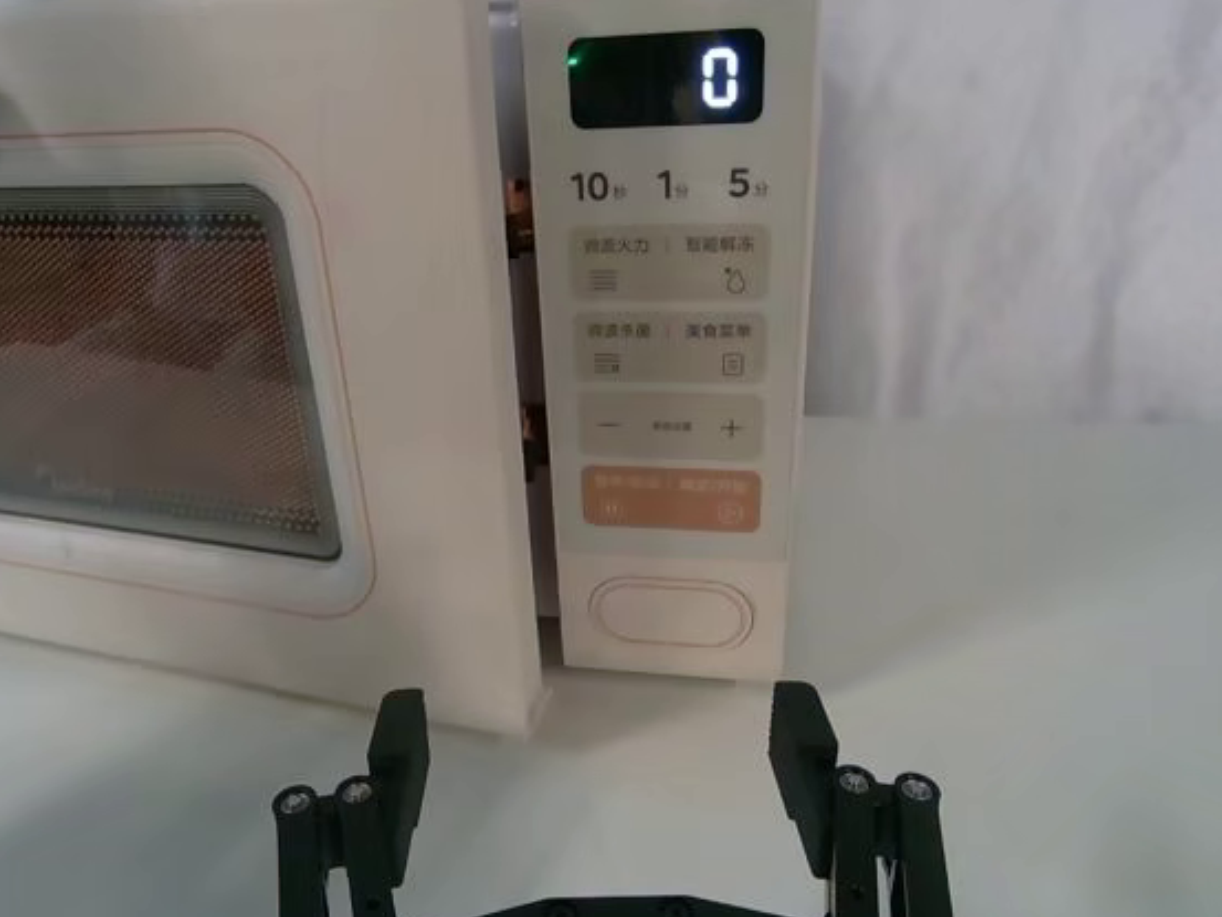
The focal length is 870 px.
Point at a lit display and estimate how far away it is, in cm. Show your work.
Pixel: (664, 85)
Opposite edges: (568, 85), (764, 74)
Size in pixels = √((764 - 568)² + (85 - 74)²) = 196 px
Actual size ≈ 5.3 cm
Distance from the camera = focal length × actual size / size in pixels = 870 × 5.3 / 196 = 23.5 cm
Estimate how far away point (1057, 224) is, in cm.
55.0
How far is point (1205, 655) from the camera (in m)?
0.334
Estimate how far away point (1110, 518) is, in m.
0.425
